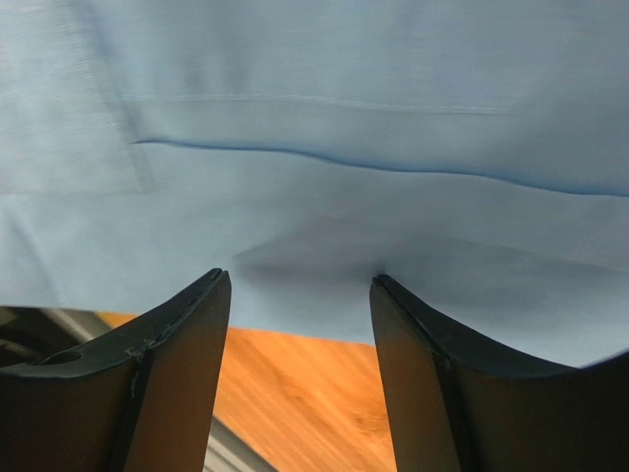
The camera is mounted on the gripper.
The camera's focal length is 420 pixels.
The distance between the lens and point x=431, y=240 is 141 millimeters.
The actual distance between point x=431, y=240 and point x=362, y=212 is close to 25 millimeters.
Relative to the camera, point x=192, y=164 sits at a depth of 143 millimeters.
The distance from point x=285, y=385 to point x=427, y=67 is 175 millimeters.
